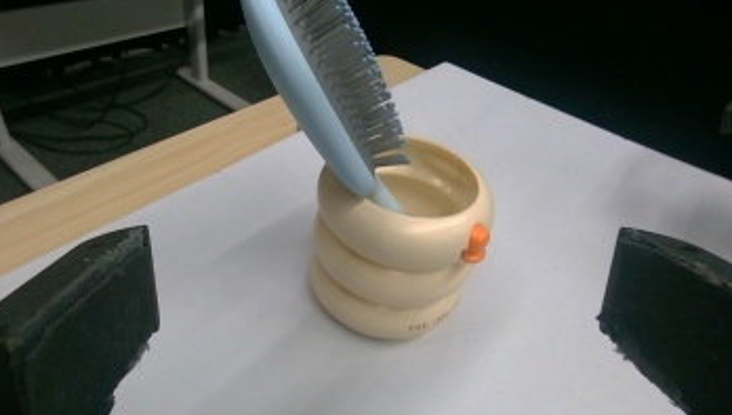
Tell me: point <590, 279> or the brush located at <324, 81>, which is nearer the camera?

Pretty sure it's the brush located at <324, 81>.

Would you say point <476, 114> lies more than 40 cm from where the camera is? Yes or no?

Yes

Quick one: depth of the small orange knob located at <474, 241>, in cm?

That's 24 cm.

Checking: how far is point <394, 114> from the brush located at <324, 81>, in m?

approx 0.04 m

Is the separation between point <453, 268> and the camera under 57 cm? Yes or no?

Yes

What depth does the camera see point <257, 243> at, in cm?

Close to 34 cm.

